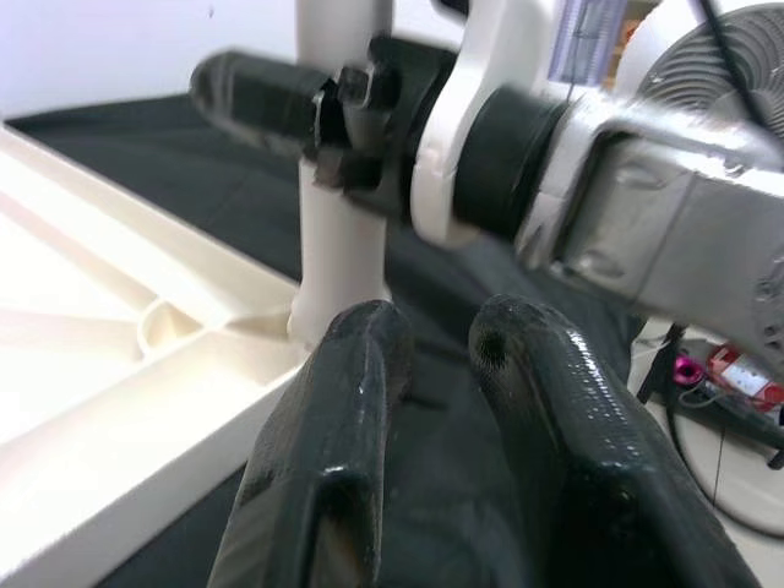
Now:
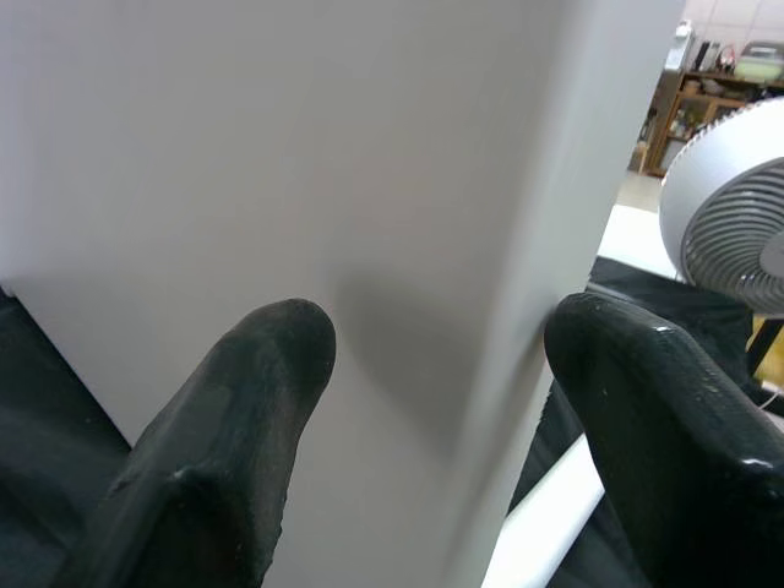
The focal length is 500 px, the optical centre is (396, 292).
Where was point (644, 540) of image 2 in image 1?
on the gripper
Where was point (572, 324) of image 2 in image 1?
on the gripper
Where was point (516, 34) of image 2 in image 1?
out of view
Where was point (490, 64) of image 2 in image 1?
out of view
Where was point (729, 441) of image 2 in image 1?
on the gripper
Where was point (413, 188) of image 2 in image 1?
out of view
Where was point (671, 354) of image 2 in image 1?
on the gripper
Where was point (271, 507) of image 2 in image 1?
on the gripper
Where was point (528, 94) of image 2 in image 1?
out of view
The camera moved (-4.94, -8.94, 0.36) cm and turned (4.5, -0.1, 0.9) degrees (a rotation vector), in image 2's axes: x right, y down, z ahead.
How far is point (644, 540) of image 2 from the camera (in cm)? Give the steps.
Same point in image 1: it moves with the camera, so can't triangulate
Estimated depth ≈ 6.9 cm
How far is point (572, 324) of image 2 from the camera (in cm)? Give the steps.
Same point in image 1: it moves with the camera, so can't triangulate
Estimated depth ≈ 8.9 cm
